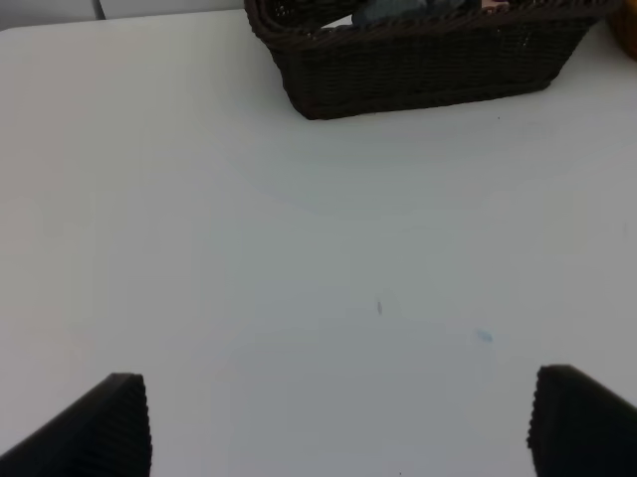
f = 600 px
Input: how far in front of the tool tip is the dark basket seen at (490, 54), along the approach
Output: 36 centimeters
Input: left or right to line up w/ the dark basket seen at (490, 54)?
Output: right
